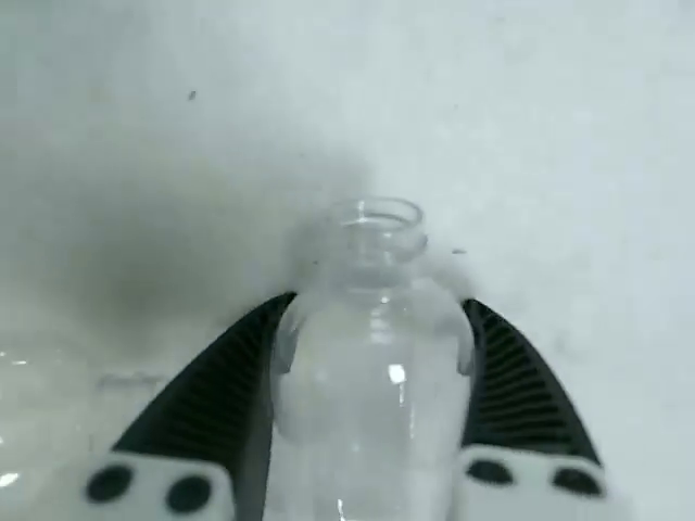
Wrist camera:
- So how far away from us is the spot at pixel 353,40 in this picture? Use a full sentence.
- The range from the camera to the spot at pixel 353,40 is 9.4 centimeters.
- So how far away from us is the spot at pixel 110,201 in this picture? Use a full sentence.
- The range from the camera to the spot at pixel 110,201 is 10.5 centimeters.
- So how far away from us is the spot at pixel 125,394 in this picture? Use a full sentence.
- The range from the camera to the spot at pixel 125,394 is 12.4 centimeters.
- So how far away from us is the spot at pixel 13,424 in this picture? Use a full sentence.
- The range from the camera to the spot at pixel 13,424 is 12.7 centimeters.
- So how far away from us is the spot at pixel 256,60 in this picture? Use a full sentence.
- The range from the camera to the spot at pixel 256,60 is 9.5 centimeters.
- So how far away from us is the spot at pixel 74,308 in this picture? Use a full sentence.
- The range from the camera to the spot at pixel 74,308 is 11.4 centimeters.
